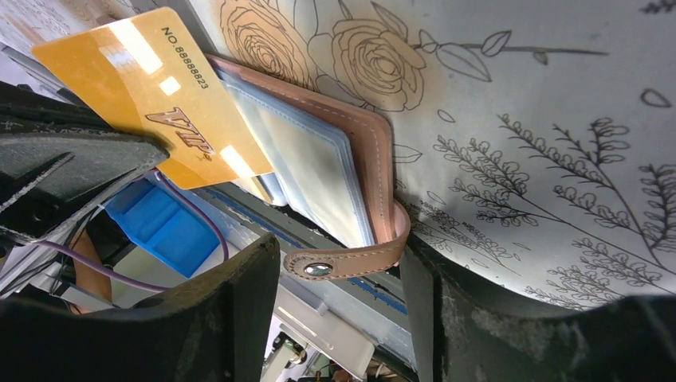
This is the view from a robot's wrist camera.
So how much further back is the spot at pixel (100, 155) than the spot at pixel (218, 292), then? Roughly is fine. 6 centimetres
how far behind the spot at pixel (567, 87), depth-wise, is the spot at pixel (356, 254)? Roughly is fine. 5 centimetres
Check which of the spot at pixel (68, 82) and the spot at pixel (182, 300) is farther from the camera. the spot at pixel (68, 82)
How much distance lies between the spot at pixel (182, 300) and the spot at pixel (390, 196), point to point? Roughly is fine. 7 centimetres
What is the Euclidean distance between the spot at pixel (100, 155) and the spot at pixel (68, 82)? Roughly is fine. 3 centimetres
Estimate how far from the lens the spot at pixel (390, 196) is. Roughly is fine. 12 centimetres
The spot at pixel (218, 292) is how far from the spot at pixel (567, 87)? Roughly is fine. 8 centimetres
